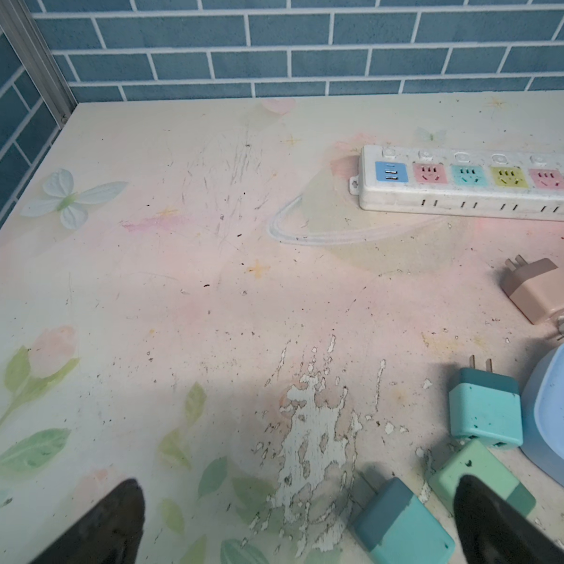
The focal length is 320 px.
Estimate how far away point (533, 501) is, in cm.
19.1
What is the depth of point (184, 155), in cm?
42.3
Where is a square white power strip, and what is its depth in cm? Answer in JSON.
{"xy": [423, 181], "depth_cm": 33.9}
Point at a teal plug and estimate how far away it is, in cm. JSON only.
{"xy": [485, 407], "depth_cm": 21.8}
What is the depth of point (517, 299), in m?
0.286
